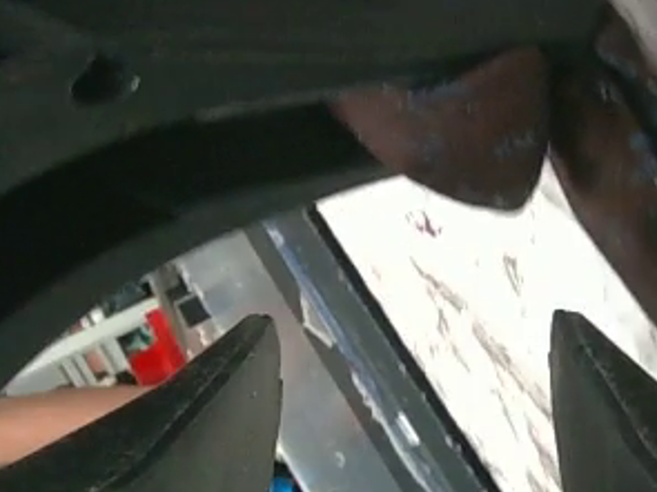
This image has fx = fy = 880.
Camera distance of the point at x=613, y=479, in inches? A rough figure will do. Answer: 3
What's nearer the camera in this picture, the point at x=597, y=283 or the point at x=194, y=185? Answer: point at x=194, y=185
Please tell me the depth of the point at x=132, y=34 as seen from the camera. I need it in inches. A rough figure will do. Answer: 5
The point at x=67, y=417 is how far from the camera, in inches? A rough figure will do. Answer: 44
How far away from the viewer does the point at x=165, y=357 sit, in inches? A rough figure will do. Answer: 47
Next, the distance between the point at x=67, y=417 and the point at x=165, y=357. I need it in inches. A rough figure will do. Answer: 6
How far off is the point at x=462, y=56 from whoever took this picture, in inches? A rough figure will do. Answer: 5
